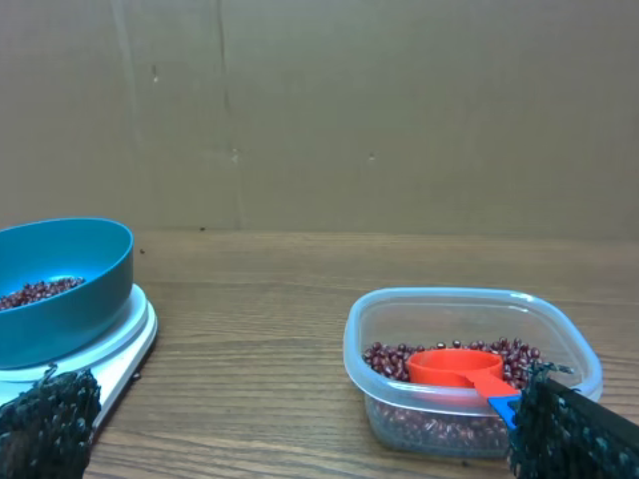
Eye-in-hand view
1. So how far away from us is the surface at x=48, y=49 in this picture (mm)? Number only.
572
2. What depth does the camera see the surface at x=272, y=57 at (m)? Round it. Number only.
0.55
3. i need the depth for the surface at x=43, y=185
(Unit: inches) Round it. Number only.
26
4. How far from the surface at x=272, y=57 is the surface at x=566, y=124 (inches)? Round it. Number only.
15
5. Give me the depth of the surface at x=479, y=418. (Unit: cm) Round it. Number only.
26
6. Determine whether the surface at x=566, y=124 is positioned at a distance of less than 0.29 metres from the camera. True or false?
False
